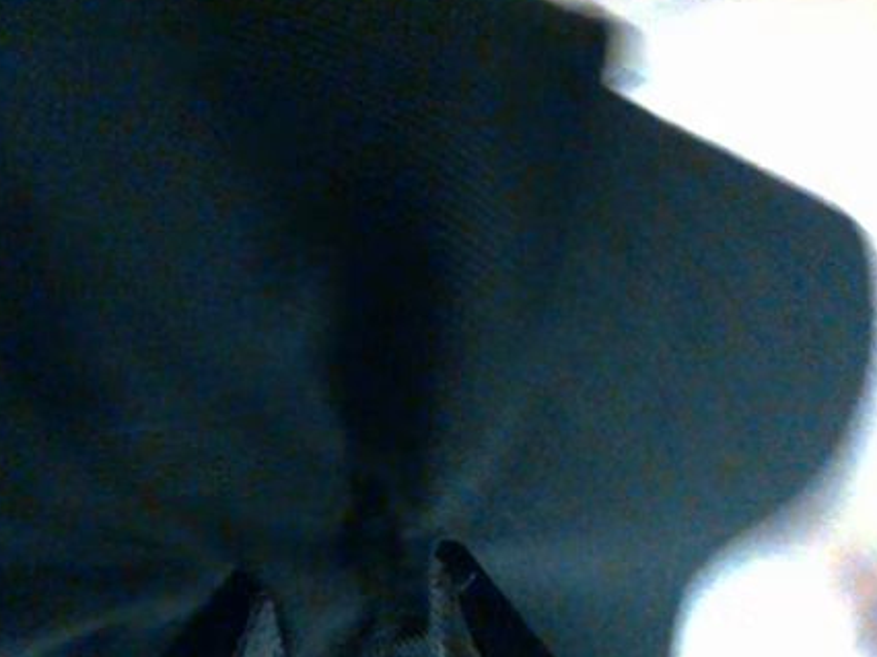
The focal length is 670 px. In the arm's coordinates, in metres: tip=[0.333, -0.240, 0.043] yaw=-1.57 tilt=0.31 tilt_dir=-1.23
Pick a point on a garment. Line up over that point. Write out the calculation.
Garment: at (231, 281)
Where the gripper would land: (282, 400)
Error right in the picture ≈ -0.009 m
Error up in the picture ≈ 0.028 m
Picture right, in the arm's axes = (cos(yaw), sin(yaw)) = (cos(-1.57), sin(-1.57)) = (0.001, -1.000)
Picture up, in the arm's axes = (-sin(yaw), cos(yaw)) = (1.000, 0.001)
Move = error right × picture right + error up × picture up = -0.009 × (0.001, -1.000) + 0.028 × (1.000, 0.001) = (0.028, 0.009) m
Target = tip + move = (0.333, -0.240) + (0.028, 0.009) = (0.361, -0.231) m
Distance to move = √(0.028² + 0.009²) = 0.029 m
Lined up before moving (within 0.02 m)? 0.029 ≥ 0.02, so no
